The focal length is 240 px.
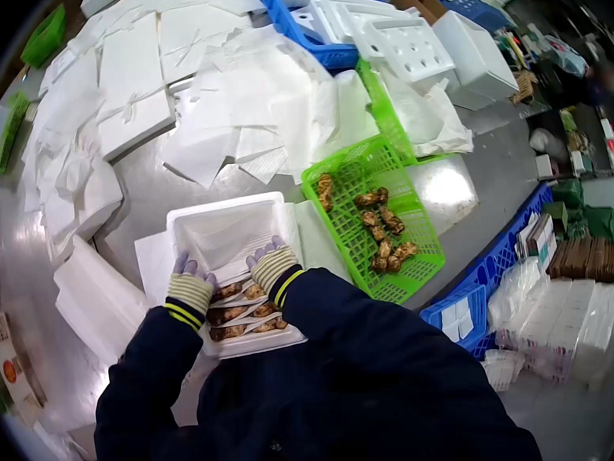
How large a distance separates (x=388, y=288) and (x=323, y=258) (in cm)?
17.4

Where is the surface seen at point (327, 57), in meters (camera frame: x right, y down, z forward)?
(0.041, -0.466, 0.531)

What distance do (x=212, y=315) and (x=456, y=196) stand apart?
1.10m

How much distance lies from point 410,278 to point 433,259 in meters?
0.08

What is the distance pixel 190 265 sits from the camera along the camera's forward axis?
1.355 ft

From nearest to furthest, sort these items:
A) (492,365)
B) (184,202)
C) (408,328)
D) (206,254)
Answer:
(408,328) → (206,254) → (184,202) → (492,365)

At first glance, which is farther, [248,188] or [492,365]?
[492,365]

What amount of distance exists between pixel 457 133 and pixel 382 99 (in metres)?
0.22

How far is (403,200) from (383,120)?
0.21 meters

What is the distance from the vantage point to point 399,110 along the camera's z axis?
0.48 metres

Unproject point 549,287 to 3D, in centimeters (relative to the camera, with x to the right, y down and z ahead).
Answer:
(185.9, 41.1, 112.3)

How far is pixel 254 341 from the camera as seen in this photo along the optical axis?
44.8 centimetres

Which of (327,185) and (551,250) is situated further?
(551,250)

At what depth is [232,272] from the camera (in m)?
0.47

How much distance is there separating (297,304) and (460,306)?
146.7 centimetres

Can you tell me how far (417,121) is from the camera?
1.498ft

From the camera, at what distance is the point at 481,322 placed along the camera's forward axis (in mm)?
1332

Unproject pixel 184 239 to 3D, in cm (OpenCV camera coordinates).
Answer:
(-24.1, 1.4, 43.4)

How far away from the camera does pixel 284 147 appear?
533mm

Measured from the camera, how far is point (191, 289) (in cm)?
37.3

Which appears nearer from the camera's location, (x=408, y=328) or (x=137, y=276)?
(x=408, y=328)

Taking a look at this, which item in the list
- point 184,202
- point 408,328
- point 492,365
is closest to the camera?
point 408,328

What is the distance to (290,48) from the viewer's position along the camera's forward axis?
0.52 meters
